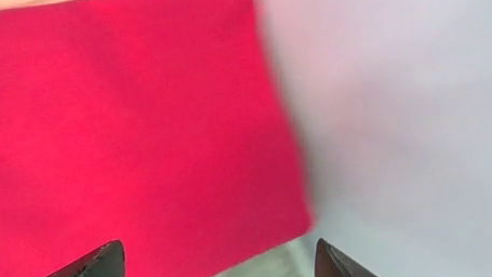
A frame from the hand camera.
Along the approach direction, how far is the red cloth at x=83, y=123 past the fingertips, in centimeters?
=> Around 13.8 centimeters.
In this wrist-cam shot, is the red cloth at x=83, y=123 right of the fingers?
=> No.
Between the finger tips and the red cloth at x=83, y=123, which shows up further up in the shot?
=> The red cloth at x=83, y=123.
